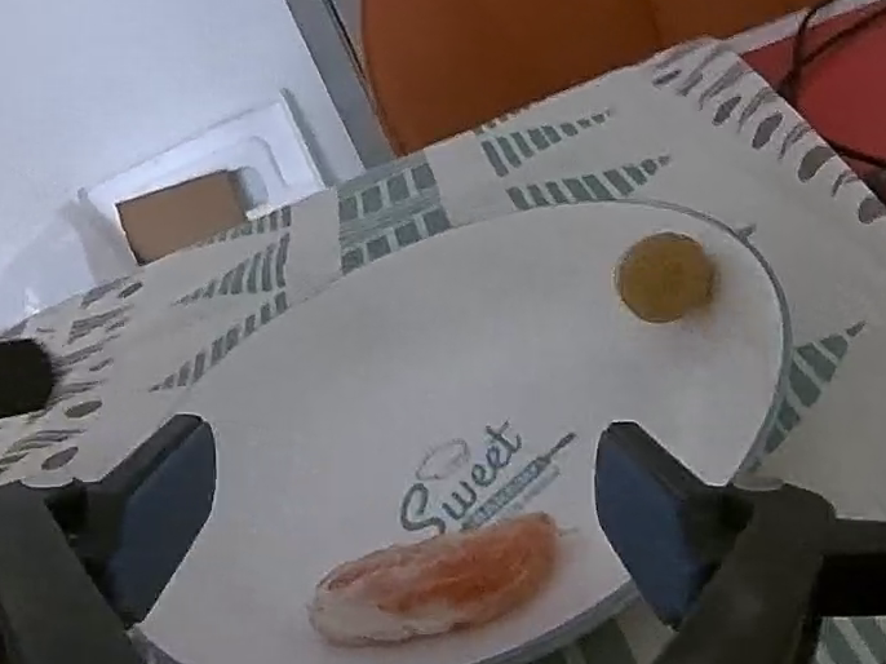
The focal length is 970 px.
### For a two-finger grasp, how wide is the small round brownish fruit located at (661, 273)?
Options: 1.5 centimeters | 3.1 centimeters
3.1 centimeters

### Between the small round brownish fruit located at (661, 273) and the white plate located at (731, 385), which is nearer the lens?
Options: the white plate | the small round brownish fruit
the white plate

